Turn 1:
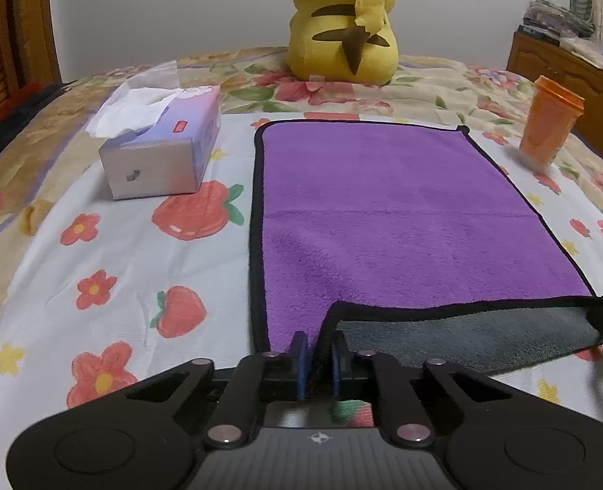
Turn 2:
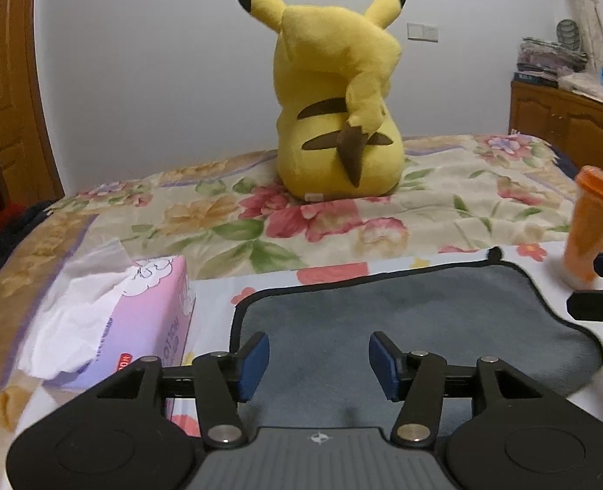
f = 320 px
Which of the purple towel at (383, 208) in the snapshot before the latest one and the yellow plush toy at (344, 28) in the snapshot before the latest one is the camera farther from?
The yellow plush toy is the more distant one.

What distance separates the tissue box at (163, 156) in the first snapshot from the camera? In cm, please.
Approximately 24.5 centimeters.

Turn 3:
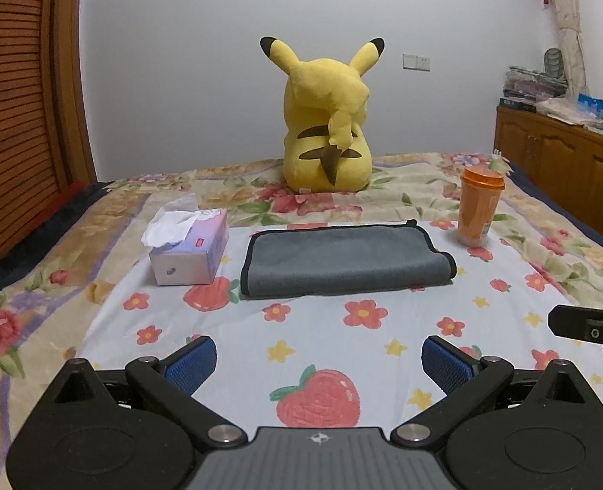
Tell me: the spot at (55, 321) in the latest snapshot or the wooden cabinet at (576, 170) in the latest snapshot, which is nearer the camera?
It looks like the spot at (55, 321) in the latest snapshot is nearer.

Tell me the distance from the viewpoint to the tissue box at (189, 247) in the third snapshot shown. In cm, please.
About 42.7 centimeters from the camera.

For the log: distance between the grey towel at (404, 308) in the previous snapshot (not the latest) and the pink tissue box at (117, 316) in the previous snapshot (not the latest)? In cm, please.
Just about 23.9 centimeters.

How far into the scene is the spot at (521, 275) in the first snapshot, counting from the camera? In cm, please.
About 21.4 centimeters.

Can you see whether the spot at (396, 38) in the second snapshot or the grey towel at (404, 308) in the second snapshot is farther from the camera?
Probably the spot at (396, 38) in the second snapshot.

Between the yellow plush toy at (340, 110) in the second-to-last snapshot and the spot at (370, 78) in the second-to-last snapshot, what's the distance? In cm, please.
Roughly 7.5 centimeters.

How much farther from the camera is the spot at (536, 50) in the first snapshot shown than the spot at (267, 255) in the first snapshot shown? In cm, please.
Approximately 92.7 centimeters.

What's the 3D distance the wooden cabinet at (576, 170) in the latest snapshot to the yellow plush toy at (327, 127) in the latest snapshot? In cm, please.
127.4 centimeters

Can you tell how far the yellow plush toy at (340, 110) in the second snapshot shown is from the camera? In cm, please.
Roughly 48.4 centimeters.

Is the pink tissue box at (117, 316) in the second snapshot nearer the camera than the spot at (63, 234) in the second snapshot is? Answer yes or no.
Yes.

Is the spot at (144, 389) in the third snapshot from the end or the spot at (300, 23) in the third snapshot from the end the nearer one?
The spot at (144, 389) in the third snapshot from the end, it seems.

